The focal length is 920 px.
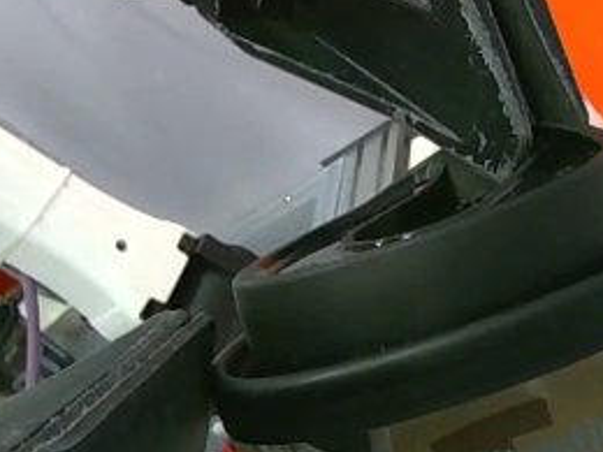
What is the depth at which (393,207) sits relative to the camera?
0.524 feet

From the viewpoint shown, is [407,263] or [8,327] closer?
[407,263]

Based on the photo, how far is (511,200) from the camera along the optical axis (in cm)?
11.7

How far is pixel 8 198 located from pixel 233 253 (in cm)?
12.8

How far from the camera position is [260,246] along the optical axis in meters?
0.866

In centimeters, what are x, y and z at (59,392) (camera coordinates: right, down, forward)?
(-2.8, 2.0, 11.3)

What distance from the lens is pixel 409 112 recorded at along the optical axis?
0.180 meters

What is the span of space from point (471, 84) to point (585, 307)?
6.6 centimetres

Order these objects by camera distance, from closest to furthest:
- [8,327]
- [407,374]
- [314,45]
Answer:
[407,374] → [314,45] → [8,327]

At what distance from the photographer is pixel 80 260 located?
1.724 feet

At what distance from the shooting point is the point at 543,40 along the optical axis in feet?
0.550

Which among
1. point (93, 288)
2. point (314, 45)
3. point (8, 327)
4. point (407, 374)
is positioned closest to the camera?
point (407, 374)

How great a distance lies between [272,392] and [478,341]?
0.096 ft

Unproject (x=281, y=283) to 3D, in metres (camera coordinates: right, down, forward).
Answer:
(-0.002, 0.008, 0.125)

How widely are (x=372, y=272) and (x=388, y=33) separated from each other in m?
0.078

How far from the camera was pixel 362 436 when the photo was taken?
0.391 feet

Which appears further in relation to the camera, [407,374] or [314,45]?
[314,45]

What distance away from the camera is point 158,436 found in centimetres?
13.1

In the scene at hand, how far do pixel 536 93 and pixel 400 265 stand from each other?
0.065 metres

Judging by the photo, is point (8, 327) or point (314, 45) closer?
point (314, 45)

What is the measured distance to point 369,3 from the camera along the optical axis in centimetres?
18.3

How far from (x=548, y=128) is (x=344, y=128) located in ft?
2.208

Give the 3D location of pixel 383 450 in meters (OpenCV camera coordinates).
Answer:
(0.011, 0.029, 0.119)
